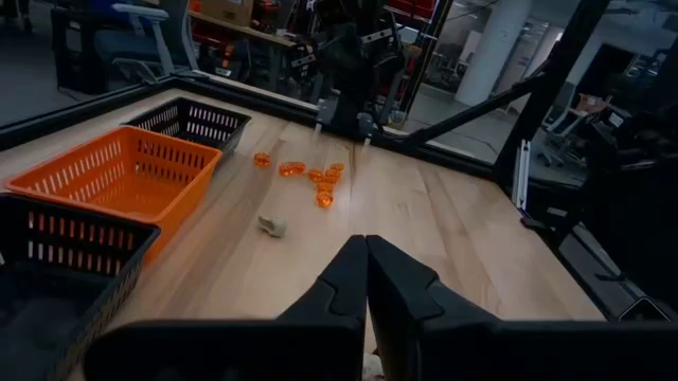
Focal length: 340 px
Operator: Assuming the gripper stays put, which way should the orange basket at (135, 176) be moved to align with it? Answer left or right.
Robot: right
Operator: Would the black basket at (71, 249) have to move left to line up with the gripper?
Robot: No
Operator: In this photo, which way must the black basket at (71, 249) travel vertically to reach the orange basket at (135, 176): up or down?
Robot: up
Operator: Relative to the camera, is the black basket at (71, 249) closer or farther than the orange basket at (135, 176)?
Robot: closer
